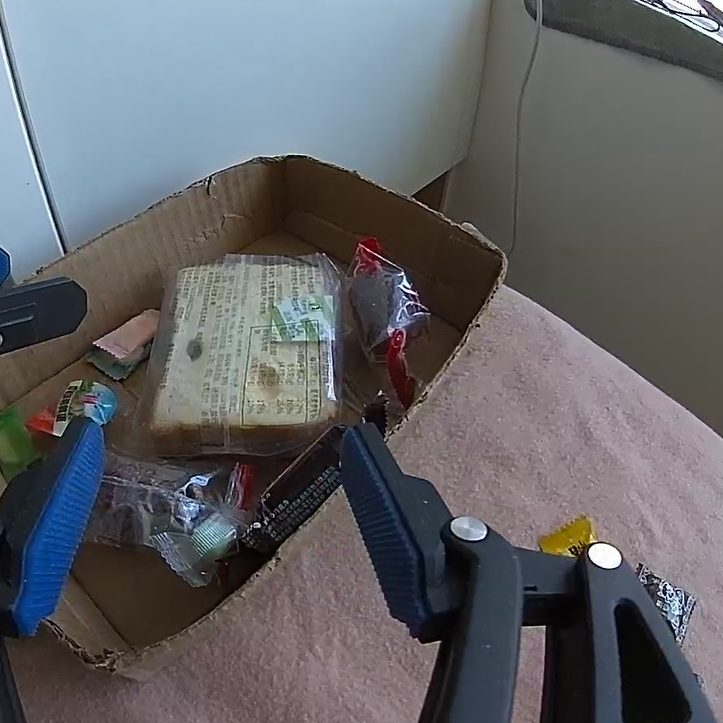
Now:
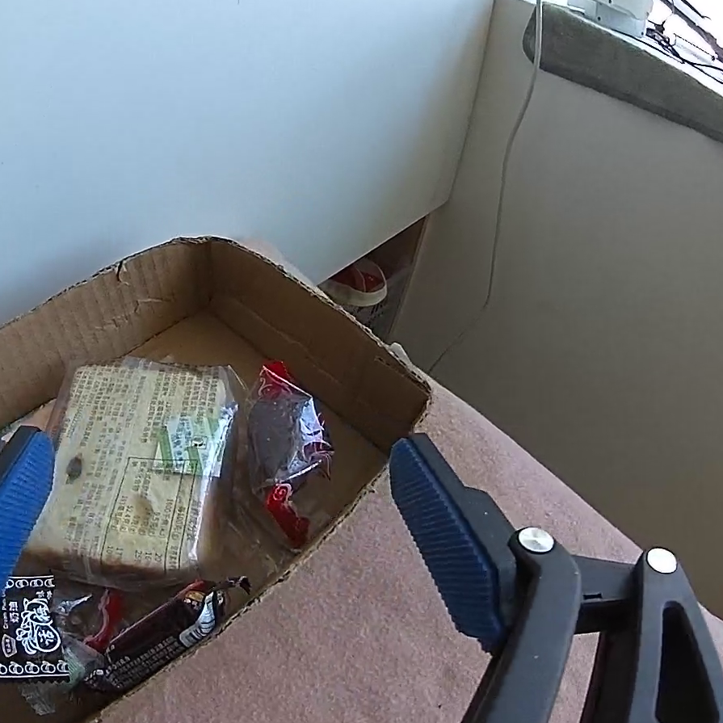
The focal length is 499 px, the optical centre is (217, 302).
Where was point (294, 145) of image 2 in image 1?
[337, 92]
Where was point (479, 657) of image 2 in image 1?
[582, 505]
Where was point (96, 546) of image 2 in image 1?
[234, 405]
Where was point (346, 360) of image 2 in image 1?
[422, 247]
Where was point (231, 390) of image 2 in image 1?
[330, 271]
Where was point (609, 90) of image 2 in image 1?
[606, 39]
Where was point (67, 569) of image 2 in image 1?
[202, 440]
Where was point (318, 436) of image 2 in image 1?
[415, 300]
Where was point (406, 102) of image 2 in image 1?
[427, 58]
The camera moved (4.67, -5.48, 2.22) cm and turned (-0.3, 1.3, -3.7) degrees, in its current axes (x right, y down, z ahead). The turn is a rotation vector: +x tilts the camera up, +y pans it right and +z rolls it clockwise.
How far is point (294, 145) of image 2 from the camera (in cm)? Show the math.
Same point in image 1: (337, 92)
Lens distortion: too large to triangulate
Depth ≈ 38.5 cm
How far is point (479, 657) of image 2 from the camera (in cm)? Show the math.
Same point in image 1: (582, 505)
Lens distortion: too large to triangulate
Depth ≈ 16.3 cm
